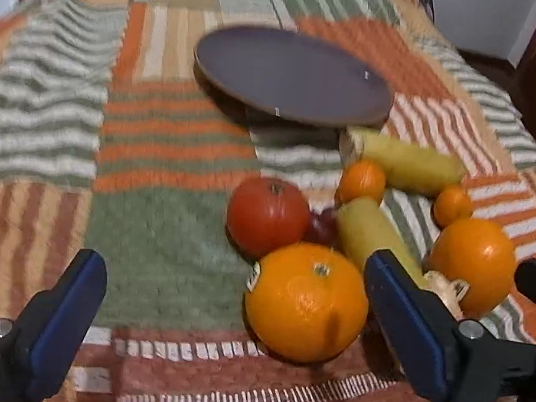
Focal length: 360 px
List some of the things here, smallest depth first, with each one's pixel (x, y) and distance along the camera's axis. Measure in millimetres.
orange fruit: [307, 302], 154 mm
orange fruit: [479, 252], 177 mm
red tomato: [264, 215], 194 mm
dark red grape: [322, 229], 220 mm
orange fruit: [362, 177], 234 mm
orange fruit: [453, 203], 243 mm
gray oval plate: [298, 77], 351 mm

